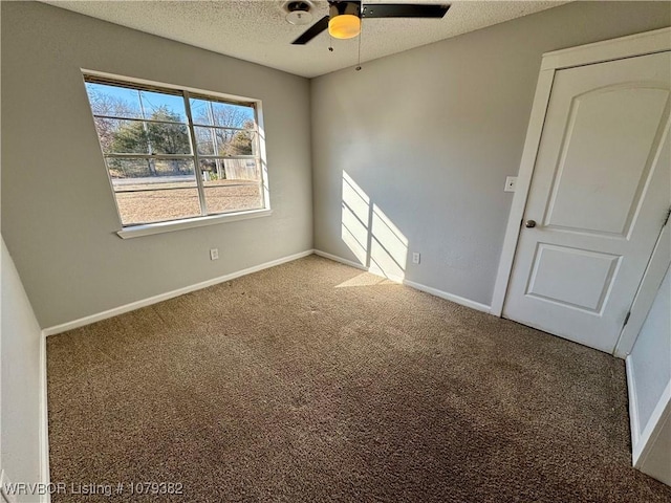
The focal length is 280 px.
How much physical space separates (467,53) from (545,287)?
200 cm

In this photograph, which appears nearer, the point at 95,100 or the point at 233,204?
the point at 95,100

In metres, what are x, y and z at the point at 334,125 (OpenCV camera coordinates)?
(-0.01, -1.54, 3.38)

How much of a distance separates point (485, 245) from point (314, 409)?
1972 millimetres

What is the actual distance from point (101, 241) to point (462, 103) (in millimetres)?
3282

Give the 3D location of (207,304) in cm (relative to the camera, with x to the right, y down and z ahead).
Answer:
(-127, 52, 273)

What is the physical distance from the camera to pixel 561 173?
2.00m

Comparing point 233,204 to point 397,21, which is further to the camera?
point 233,204

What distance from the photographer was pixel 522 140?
6.96 feet

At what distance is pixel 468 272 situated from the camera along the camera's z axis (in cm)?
265

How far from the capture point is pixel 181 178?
2.78 meters

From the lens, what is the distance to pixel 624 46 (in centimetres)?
166

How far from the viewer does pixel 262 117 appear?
10.4 ft

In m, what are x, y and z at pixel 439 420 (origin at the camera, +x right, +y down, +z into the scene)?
(0.57, 0.93, 1.52)

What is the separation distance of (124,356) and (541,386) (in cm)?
284

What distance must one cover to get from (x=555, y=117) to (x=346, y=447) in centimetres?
250

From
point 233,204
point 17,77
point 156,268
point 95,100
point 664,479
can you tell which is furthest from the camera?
point 233,204

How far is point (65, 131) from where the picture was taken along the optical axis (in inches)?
80.0

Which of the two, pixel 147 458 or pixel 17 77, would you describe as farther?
pixel 17 77

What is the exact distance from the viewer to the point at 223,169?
3.09 metres

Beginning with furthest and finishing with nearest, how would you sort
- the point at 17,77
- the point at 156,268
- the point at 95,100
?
1. the point at 156,268
2. the point at 95,100
3. the point at 17,77

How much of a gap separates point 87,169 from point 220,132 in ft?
4.13

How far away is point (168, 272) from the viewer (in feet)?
9.15
